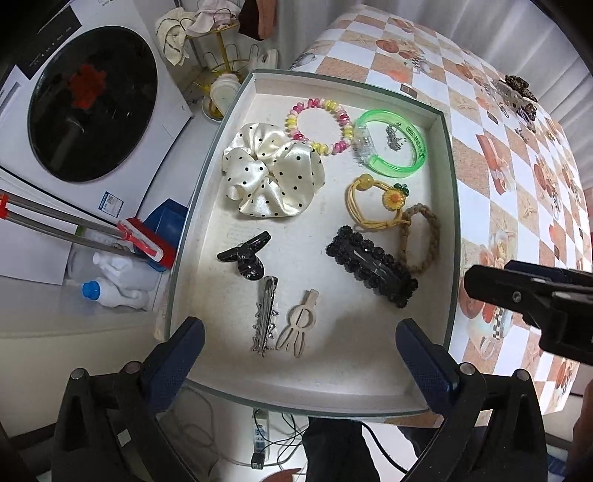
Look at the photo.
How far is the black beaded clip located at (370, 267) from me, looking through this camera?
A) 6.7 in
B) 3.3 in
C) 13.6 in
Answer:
A
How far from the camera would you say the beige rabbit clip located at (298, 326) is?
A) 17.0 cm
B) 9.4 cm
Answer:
A
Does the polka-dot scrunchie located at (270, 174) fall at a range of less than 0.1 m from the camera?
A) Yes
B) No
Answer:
B
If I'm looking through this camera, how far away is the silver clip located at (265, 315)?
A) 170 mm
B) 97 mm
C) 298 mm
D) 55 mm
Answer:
A
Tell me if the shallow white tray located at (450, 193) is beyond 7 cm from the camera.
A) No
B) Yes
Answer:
B
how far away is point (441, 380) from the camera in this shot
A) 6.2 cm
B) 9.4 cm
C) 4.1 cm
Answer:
A
